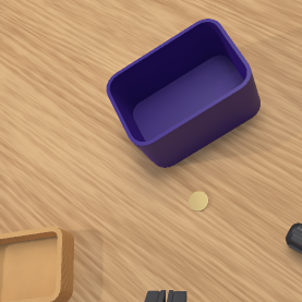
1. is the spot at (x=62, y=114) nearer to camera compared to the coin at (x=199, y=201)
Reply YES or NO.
NO
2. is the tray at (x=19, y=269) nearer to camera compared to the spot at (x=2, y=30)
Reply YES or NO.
YES
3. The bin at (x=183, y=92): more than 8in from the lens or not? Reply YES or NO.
YES
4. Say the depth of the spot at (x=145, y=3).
Approx. 0.498m
